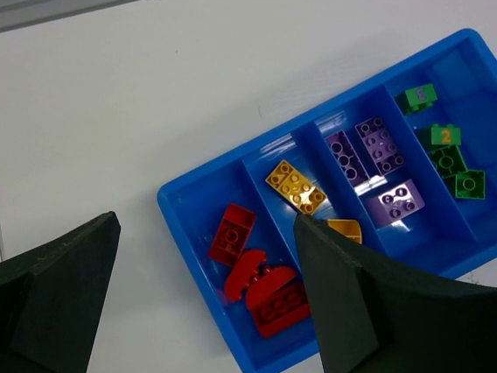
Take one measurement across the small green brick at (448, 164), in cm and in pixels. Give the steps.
Actual span ≈ 3.2 cm
Edges: (441, 147), (453, 175)
Apparent span = √((453 − 441)² + (175 − 147)²) = 30 px
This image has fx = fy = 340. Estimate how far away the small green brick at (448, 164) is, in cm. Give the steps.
Depth = focal length × actual span / apparent span = 340 × 3.2 / 30 = 36.3 cm
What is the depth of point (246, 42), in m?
0.419
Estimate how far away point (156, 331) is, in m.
0.392
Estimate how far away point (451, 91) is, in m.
0.377
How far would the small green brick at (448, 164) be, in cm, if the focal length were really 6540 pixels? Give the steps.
Depth = focal length × actual span / apparent span = 6540 × 3.2 / 30 = 697.6 cm
